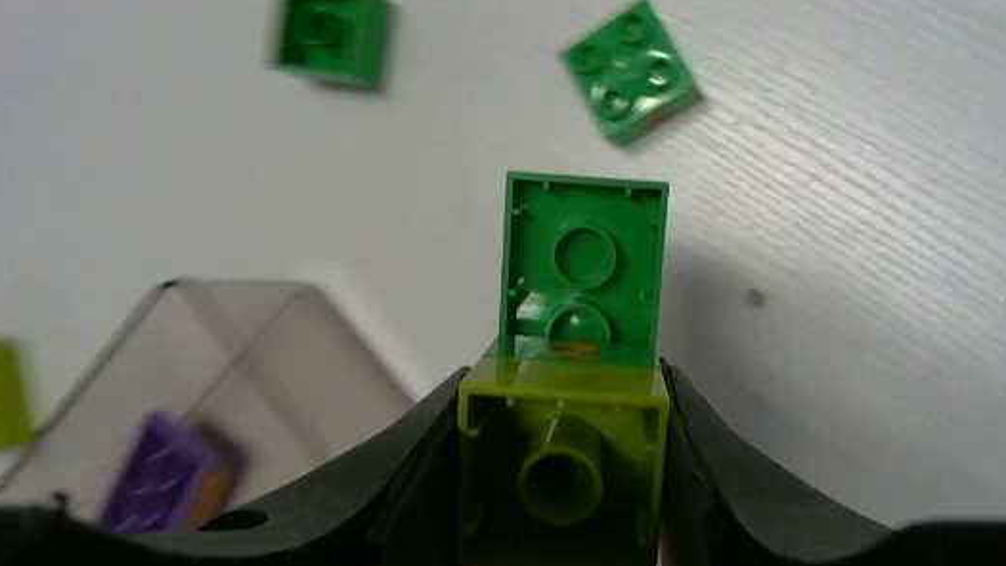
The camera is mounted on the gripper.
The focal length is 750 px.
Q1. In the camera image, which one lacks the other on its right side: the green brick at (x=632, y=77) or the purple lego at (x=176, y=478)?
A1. the green brick

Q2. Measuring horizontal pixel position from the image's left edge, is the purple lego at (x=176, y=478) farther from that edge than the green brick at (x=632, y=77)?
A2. no

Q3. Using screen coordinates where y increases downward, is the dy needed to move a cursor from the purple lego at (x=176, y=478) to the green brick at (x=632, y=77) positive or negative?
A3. negative

